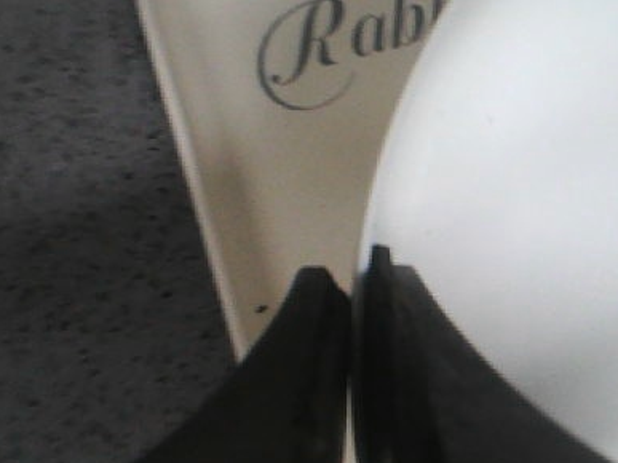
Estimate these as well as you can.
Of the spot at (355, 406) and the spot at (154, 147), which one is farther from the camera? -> the spot at (154, 147)
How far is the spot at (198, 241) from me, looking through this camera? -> around 8.5 inches
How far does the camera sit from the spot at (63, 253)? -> around 8.2 inches
